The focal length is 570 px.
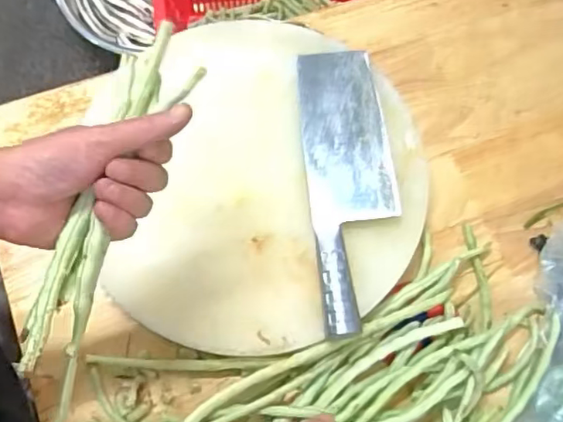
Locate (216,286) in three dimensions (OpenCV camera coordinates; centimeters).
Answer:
(-6.3, 7.3, 55.7)

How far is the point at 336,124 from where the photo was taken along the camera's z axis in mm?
609

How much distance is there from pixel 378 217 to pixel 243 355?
0.191 meters

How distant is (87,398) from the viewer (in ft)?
1.827

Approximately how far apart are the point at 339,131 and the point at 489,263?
0.716 ft

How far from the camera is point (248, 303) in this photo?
55.4cm

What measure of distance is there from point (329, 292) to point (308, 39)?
0.294 m

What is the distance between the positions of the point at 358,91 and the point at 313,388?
1.044 feet

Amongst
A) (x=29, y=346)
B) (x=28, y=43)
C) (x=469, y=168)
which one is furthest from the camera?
(x=28, y=43)

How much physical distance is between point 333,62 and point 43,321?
412 millimetres

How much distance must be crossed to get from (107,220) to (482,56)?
20.05 inches

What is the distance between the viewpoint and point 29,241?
15.05 inches

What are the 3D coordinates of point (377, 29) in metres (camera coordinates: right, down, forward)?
(0.120, -0.225, 0.702)

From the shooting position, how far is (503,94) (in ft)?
2.206

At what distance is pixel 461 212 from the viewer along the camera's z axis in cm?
63.0

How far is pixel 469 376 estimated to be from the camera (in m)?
0.533

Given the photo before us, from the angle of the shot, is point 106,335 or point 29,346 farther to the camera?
point 106,335

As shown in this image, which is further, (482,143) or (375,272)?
(482,143)

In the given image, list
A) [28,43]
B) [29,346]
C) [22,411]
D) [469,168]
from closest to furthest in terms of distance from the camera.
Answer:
1. [29,346]
2. [22,411]
3. [469,168]
4. [28,43]

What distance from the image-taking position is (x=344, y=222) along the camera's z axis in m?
0.570

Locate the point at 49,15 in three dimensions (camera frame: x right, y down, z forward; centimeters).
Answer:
(-64.7, -54.4, 161.1)

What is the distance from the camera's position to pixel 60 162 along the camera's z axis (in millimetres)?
364
